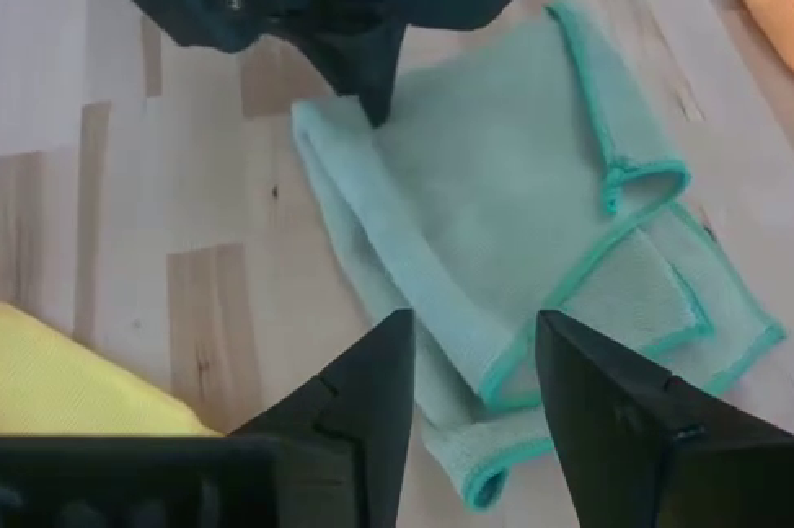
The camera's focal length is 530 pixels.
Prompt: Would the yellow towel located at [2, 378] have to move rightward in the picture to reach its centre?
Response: yes

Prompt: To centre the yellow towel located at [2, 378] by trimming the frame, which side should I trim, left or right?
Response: right

